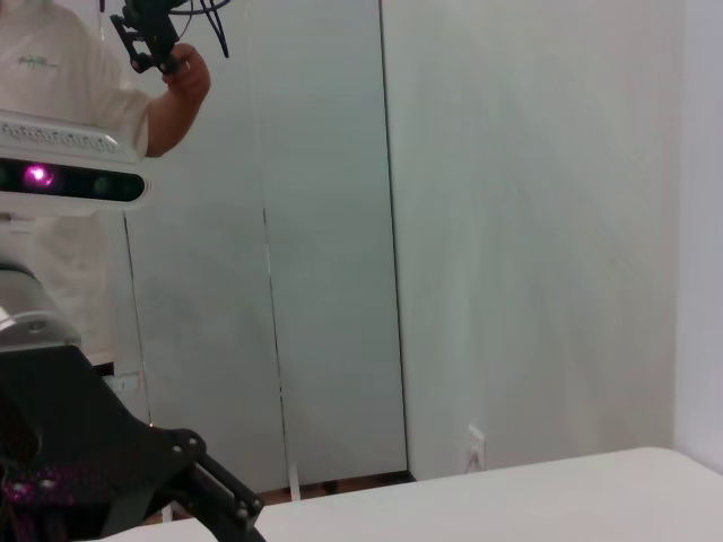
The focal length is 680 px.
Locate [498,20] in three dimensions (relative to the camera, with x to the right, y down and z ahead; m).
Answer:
(0.216, -0.422, 1.150)

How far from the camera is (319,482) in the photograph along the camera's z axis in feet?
5.582

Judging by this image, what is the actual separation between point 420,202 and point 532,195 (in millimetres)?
418

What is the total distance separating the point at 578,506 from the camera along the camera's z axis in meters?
0.598

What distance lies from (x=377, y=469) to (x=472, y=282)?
0.650 metres

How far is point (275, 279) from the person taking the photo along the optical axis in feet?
5.273

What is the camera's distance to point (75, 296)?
3.500ft

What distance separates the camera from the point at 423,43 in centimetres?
140.3

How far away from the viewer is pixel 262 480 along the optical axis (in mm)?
1686

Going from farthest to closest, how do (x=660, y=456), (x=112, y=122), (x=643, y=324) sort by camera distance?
1. (x=112, y=122)
2. (x=643, y=324)
3. (x=660, y=456)

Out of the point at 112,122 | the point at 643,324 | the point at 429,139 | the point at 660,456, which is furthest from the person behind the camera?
the point at 429,139

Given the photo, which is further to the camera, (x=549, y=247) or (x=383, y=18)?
(x=383, y=18)

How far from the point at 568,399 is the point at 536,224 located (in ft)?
0.932

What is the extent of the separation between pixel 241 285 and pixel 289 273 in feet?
0.379

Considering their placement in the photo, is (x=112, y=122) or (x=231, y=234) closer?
(x=112, y=122)

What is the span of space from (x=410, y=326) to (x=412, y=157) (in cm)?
40.4

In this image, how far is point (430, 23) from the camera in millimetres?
1364

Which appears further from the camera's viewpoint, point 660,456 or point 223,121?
point 223,121

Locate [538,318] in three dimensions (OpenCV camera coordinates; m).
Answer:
(0.282, 0.076, 1.140)

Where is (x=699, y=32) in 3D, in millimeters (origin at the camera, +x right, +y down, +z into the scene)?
(287, -210, 599)

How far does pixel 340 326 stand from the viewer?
65.53 inches

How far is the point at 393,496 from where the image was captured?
63.4 cm

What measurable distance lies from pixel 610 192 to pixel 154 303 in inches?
41.09
